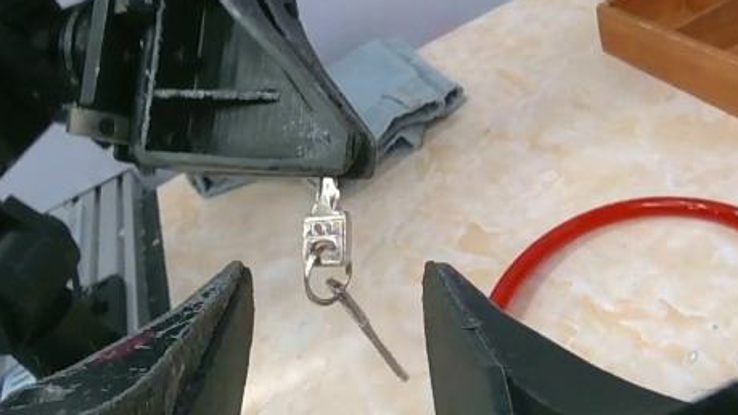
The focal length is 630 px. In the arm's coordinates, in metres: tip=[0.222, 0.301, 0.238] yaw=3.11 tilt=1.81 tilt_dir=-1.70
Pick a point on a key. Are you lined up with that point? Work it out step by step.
Key: pixel (323, 242)
Spot straight below the gripper: below the image
Error right in the image ≈ -0.011 m
Error up in the image ≈ 0.032 m
Image right, in the arm's axes = (cos(yaw), sin(yaw)) = (cos(3.11), sin(3.11)) = (-1.000, 0.032)
Image up, in the arm's axes = (-sin(yaw), cos(yaw)) = (-0.032, -1.000)
Move = error right × image right + error up × image up = -0.011 × (-1.000, 0.032) + 0.032 × (-0.032, -1.000) = (0.010, -0.032) m
Target = tip + move = (0.222, 0.301) + (0.010, -0.032) = (0.232, 0.269) m
Distance to move = √(0.010² + (-0.032)²) = 0.034 m
Lined up (within 0.02 m)? 0.034 ≥ 0.02, so no
